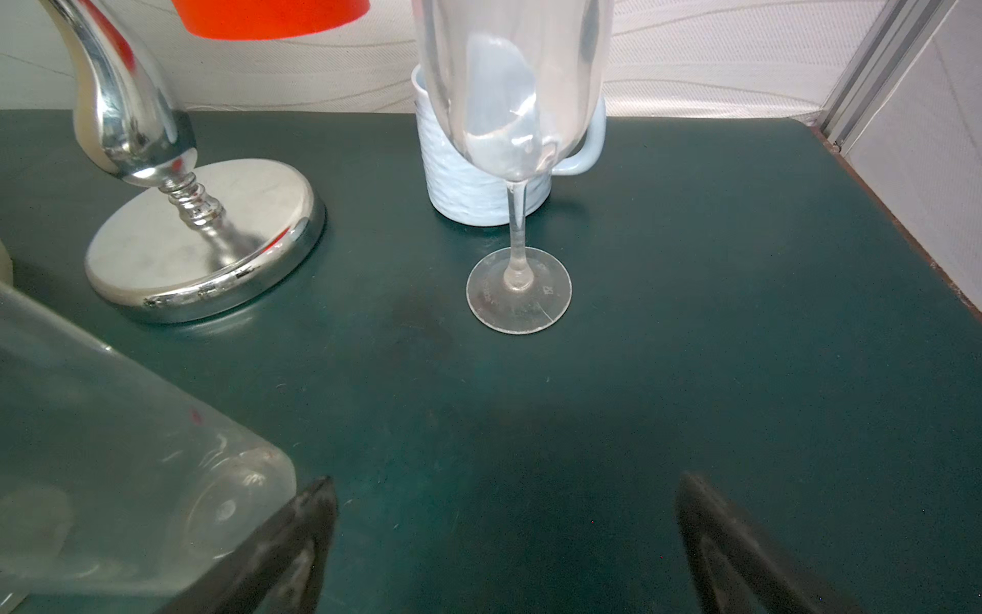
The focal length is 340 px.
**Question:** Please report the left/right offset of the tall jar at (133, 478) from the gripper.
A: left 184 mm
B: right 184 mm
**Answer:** A: left 184 mm

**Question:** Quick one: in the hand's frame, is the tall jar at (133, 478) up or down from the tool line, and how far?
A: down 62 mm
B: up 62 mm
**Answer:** A: down 62 mm

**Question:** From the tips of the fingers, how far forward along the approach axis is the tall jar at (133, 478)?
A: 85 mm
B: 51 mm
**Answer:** B: 51 mm

